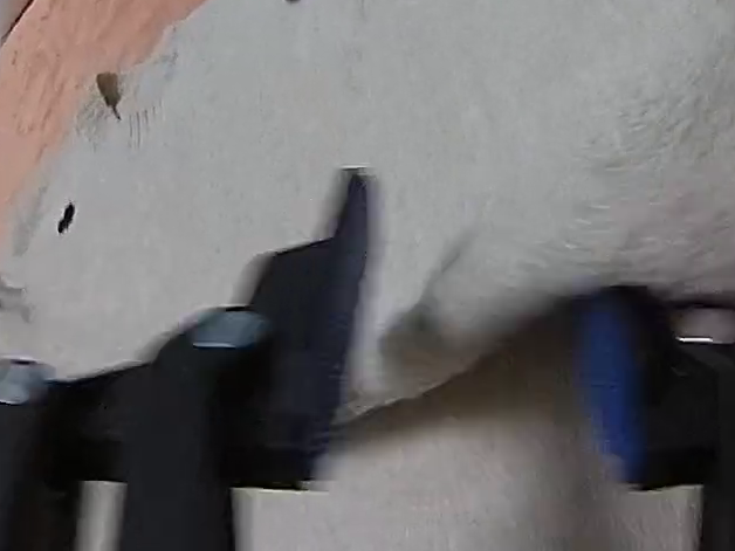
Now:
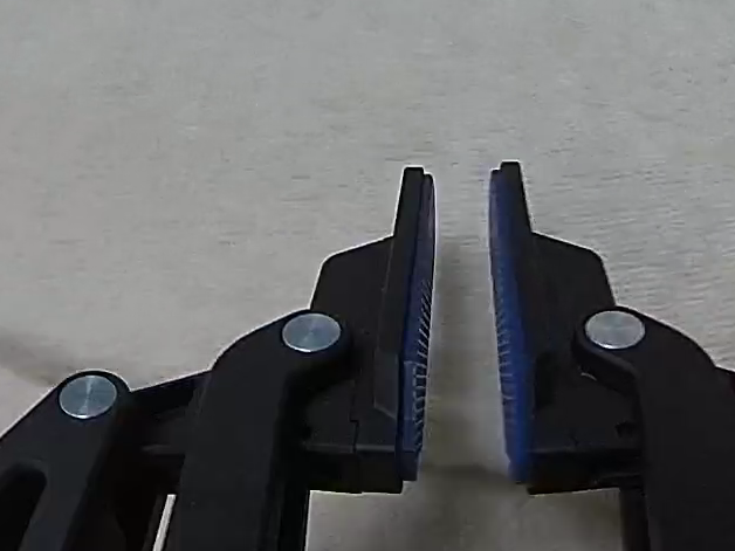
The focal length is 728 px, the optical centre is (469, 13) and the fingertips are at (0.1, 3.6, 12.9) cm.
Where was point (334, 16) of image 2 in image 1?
[277, 116]
